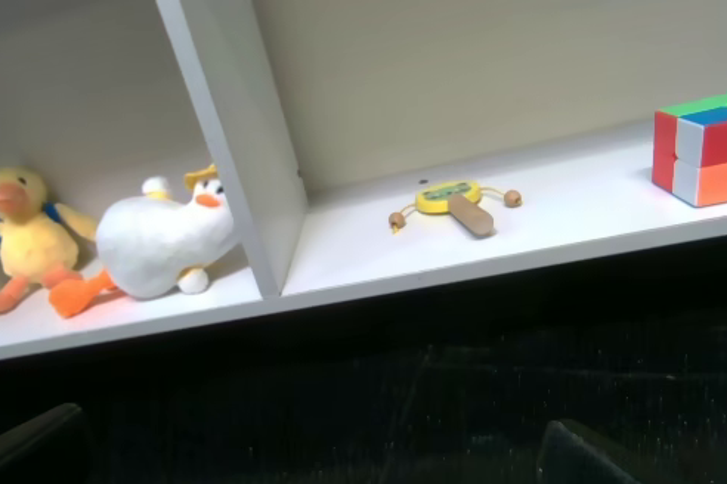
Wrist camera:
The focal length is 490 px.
> How far left/right must the TCP travel to sit in line with the colour cube located at (726,145) (cm)? A rough figure will do.
right 22 centimeters
> Is the small wooden rattle located at (454,205) within a radius of 14 centimeters around the gripper fingertips? Yes or no?
no
> How far apart sideways are the gripper tips and the yellow plush duck located at (16,235), and in what direction (cm)? A rough figure will do.
left 28 centimeters
> How far forward is the white plush duck located at (155,241), measured from the fingertips along where the gripper points (cm)? A rough figure will do.
23 centimeters
> Tell me the along-axis distance from the gripper's tips to the colour cube located at (726,145). Give it in cm. A rough figure will do.
20 centimeters
